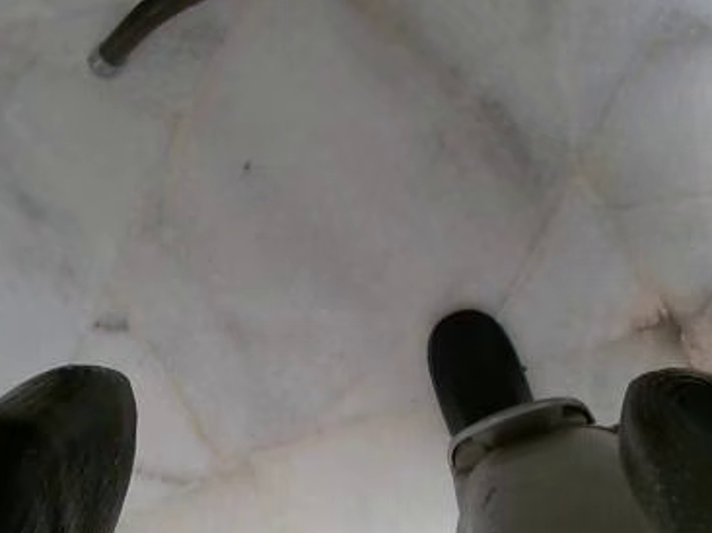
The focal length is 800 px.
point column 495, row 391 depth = 58.8 cm.
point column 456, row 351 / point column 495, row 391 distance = 4.6 cm.
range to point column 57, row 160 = 66.8 cm.
